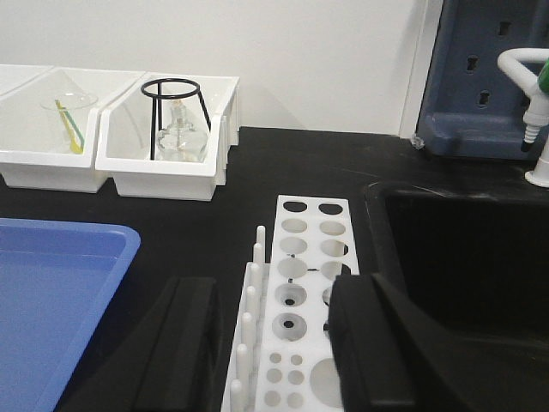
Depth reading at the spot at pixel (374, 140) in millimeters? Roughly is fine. Roughly 761 millimeters.
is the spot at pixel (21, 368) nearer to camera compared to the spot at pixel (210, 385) no
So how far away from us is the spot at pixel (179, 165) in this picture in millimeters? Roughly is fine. Somewhere near 532 millimeters.
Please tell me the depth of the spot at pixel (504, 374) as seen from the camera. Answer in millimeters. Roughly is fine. It's roughly 73 millimeters from the lens.
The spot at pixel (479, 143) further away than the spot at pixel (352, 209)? yes
